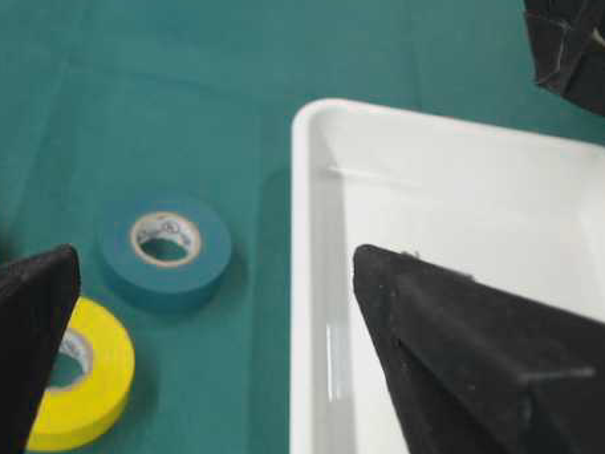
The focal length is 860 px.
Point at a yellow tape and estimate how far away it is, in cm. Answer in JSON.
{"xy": [74, 413], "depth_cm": 37.4}
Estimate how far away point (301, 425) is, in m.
0.366
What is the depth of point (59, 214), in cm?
46.8
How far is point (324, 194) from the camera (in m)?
0.510
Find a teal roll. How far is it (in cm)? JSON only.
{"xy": [175, 280], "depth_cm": 43.2}
